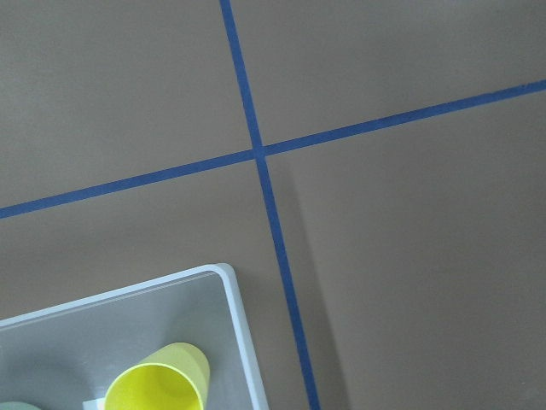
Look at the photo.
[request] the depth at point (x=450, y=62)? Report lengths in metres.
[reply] roughly 0.388 metres
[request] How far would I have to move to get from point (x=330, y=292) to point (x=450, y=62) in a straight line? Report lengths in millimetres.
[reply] roughly 253 millimetres
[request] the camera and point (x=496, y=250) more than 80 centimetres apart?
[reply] no
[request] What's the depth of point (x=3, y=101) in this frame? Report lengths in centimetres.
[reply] roughly 39.4 centimetres
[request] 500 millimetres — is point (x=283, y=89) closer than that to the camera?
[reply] yes
